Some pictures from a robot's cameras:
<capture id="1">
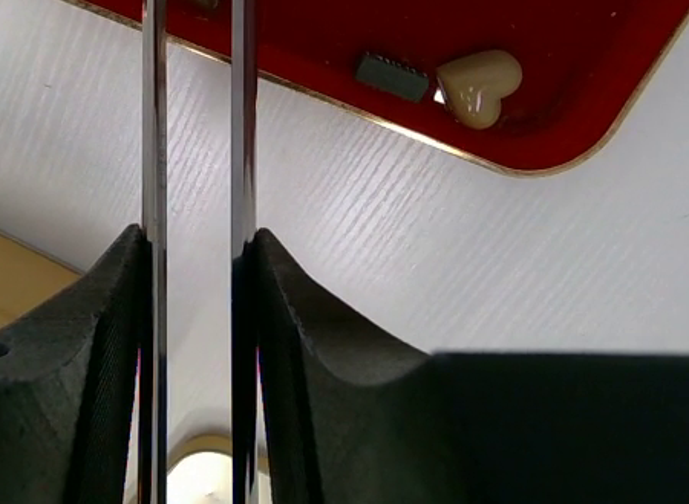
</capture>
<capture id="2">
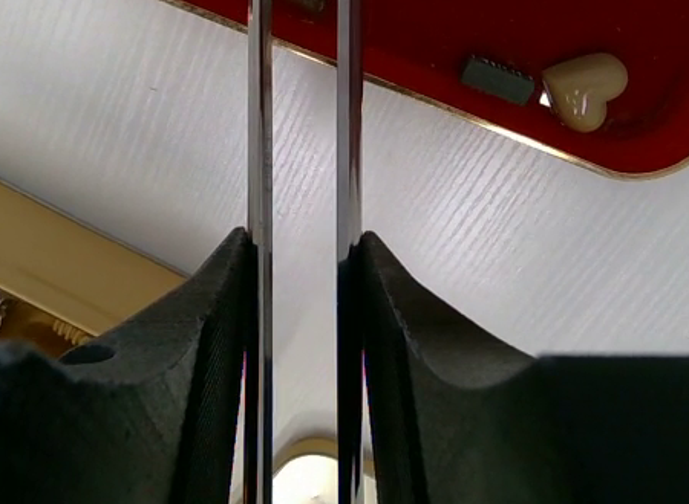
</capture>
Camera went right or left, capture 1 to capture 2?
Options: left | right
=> left
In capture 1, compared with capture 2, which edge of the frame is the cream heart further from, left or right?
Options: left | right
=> right
